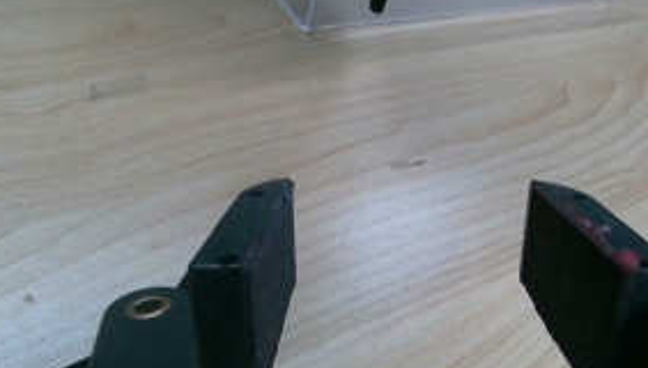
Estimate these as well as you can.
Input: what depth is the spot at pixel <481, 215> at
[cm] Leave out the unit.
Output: 21.8
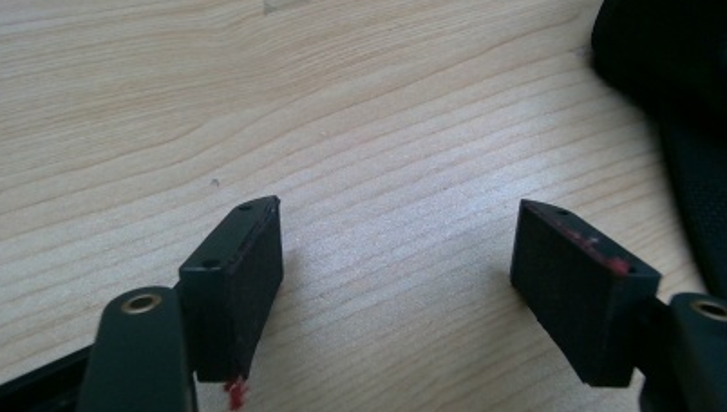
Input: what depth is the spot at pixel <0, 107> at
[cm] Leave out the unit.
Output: 13.7
